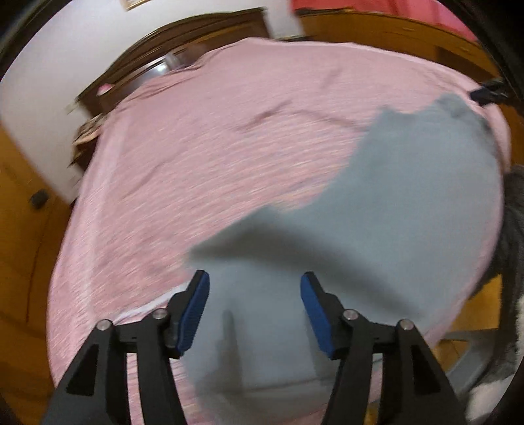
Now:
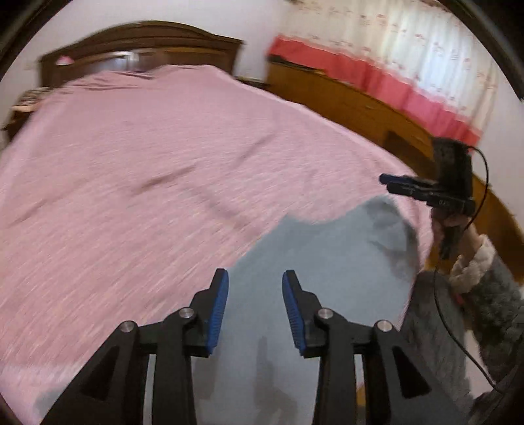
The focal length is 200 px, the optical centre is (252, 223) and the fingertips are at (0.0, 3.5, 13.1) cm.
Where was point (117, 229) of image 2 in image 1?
[247, 151]
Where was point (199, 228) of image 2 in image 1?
[319, 128]
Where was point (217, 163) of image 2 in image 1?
[306, 94]
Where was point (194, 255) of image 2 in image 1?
[325, 147]
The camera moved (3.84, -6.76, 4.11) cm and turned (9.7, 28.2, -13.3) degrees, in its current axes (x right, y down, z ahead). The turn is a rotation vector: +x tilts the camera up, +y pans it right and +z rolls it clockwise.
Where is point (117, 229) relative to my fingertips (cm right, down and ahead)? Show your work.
Same point in image 1: (247, 151)
Lens distortion: too large to triangulate
Depth by eye ≈ 17.4 cm
Right of the camera ≈ -14.2 cm
Down from the camera ≈ 0.7 cm
From the fingertips = (right, down, depth) − fingertips = (-14.2, 0.7, 17.4) − (0.0, 3.5, 13.1) = (-14.2, -2.8, 4.3) cm
Between the fingers? no
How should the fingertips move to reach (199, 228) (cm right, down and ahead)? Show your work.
Same point in image 1: (319, 128)
Lens distortion: too large to triangulate
Depth by eye ≈ 20.2 cm
Right of the camera ≈ -5.5 cm
Down from the camera ≈ 0.6 cm
From the fingertips = (right, down, depth) − fingertips = (-5.5, 0.6, 20.2) − (0.0, 3.5, 13.1) = (-5.5, -2.9, 7.1) cm
Between the fingers? no
